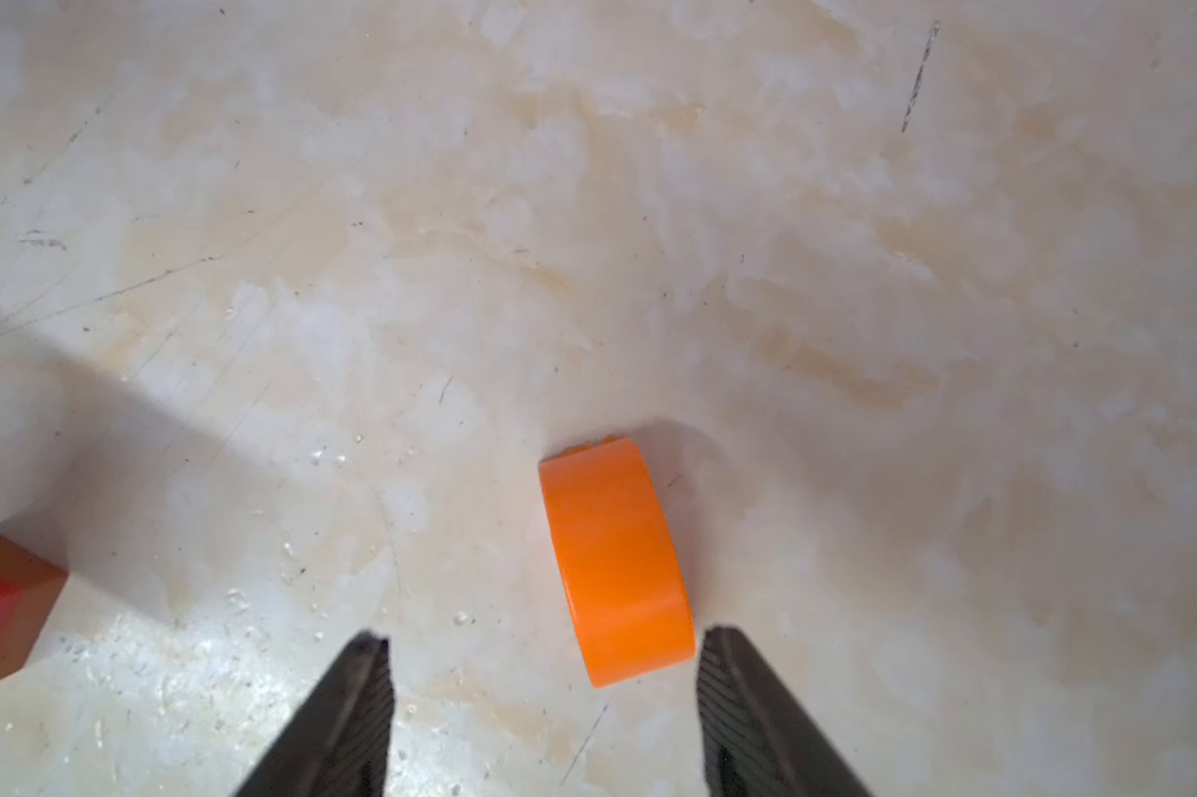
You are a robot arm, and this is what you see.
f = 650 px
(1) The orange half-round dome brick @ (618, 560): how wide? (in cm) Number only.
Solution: 3.2
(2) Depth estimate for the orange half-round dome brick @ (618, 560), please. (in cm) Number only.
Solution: 18.0
